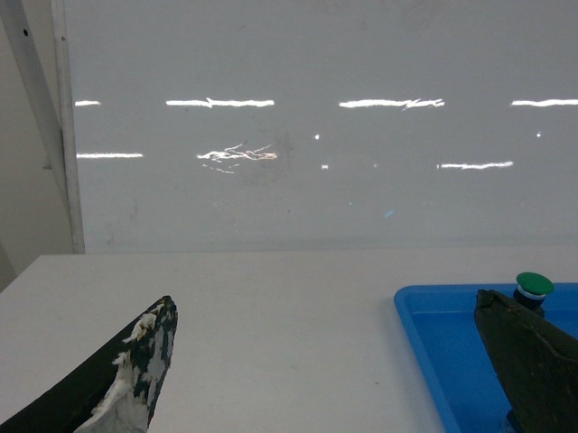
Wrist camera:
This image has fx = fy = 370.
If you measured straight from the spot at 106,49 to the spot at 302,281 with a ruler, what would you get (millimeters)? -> ~473mm
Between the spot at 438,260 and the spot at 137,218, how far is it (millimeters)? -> ~512mm
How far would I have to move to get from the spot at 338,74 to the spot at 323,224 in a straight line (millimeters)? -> ~251mm
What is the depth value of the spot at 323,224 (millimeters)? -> ~646mm
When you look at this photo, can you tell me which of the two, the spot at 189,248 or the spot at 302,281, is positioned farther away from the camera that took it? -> the spot at 189,248
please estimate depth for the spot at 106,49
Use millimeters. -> ~562mm
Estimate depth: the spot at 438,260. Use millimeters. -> ~602mm
